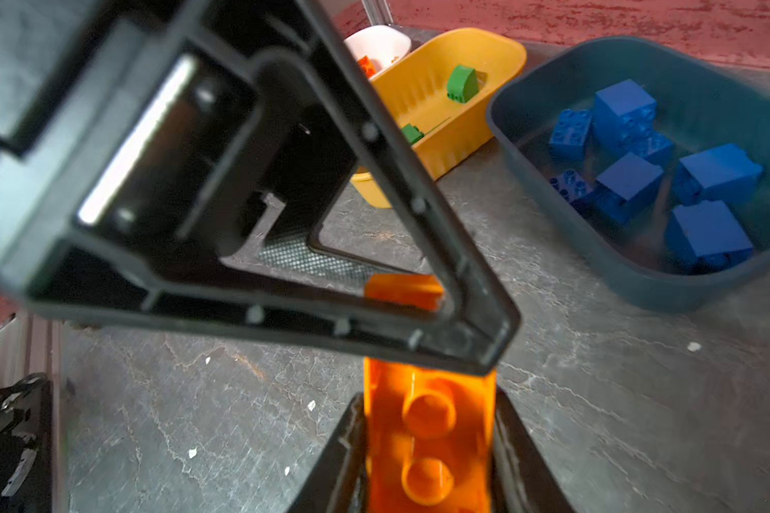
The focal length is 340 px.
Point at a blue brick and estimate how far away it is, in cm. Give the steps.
Pixel: (626, 189)
Endpoints: (600, 174), (653, 202)
Apparent size = sqrt((653 - 600)^2 + (202 - 174)^2) = 60 px
Real size ≈ 4.8 cm
Distance from the camera = focal length * real size / apparent size = 340 * 4.8 / 60 = 27.2 cm
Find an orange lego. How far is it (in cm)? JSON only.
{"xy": [429, 410], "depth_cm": 7.5}
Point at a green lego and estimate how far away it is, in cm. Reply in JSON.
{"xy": [463, 83], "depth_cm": 44.7}
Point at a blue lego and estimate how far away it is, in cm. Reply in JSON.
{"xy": [708, 240], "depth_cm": 22.7}
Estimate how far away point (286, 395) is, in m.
0.302
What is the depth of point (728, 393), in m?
0.206
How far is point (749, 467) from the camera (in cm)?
18.6
